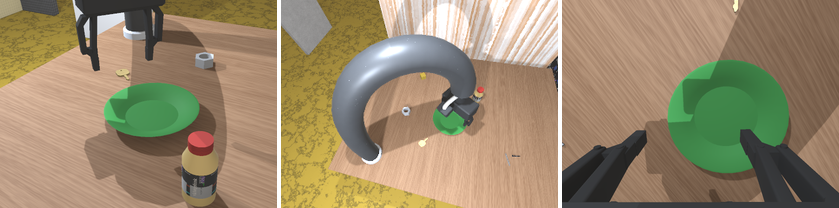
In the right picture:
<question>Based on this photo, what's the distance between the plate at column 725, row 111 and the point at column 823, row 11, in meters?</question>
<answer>0.176 m</answer>
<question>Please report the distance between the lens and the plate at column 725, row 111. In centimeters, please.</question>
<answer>24.0 cm</answer>
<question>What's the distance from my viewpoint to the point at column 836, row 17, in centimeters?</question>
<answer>20.2 cm</answer>
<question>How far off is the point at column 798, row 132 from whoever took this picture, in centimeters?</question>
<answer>24.4 cm</answer>
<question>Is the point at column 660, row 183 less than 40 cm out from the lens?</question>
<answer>Yes</answer>
